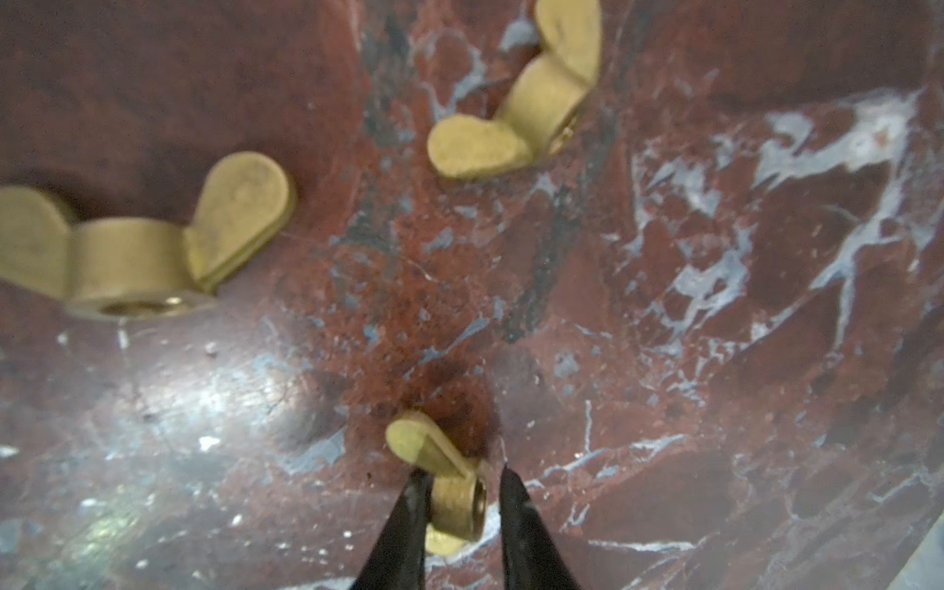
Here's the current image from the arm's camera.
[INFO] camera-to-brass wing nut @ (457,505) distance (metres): 0.082
